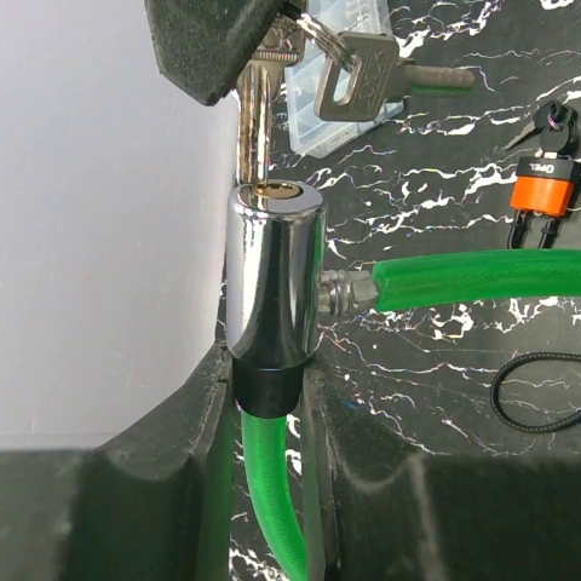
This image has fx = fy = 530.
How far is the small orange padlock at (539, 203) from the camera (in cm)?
40.0
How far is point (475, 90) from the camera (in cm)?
48.7
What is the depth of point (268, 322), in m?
0.115
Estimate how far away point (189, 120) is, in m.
0.745
